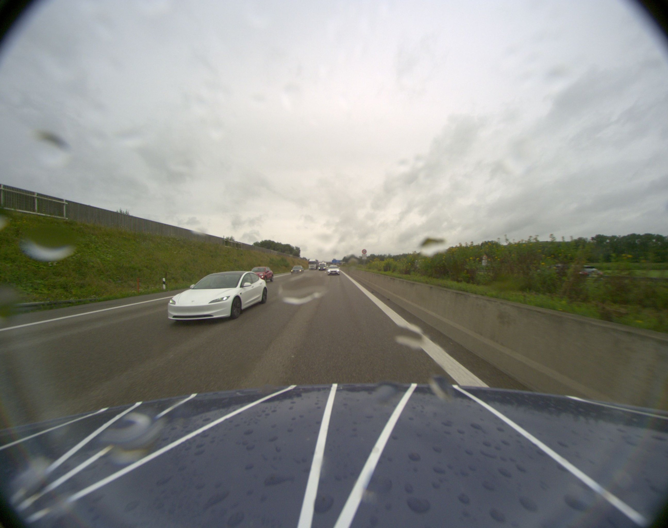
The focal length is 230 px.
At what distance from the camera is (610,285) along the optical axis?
3.90 metres

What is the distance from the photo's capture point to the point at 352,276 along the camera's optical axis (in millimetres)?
29849

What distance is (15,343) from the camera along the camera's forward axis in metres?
5.77

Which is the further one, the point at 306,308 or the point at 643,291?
the point at 306,308

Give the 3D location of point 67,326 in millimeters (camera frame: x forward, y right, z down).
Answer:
(7389, -8436, 1891)

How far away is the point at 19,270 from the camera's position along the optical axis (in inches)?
527

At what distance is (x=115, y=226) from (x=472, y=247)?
3590 cm

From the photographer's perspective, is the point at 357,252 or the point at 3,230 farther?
the point at 357,252

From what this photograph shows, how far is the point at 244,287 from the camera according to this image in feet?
28.2

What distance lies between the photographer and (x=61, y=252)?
17.2 meters

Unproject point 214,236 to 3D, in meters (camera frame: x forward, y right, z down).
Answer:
(49.20, -25.42, -6.34)

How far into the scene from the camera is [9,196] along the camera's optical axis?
719 inches

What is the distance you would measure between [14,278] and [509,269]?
23.1 meters

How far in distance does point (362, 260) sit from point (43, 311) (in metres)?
32.3

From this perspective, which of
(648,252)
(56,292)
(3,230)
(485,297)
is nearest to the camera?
(648,252)

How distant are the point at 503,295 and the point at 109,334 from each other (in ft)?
32.8

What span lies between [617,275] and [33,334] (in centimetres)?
1340

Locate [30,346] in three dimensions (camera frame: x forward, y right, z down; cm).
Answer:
(545, -708, 186)

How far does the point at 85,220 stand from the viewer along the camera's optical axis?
939 inches

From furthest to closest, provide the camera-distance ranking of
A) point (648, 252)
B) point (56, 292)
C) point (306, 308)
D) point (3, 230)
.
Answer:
point (3, 230)
point (56, 292)
point (306, 308)
point (648, 252)

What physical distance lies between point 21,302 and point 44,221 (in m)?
12.4

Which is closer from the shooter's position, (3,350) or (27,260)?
(3,350)

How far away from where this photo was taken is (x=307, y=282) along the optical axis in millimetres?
21978
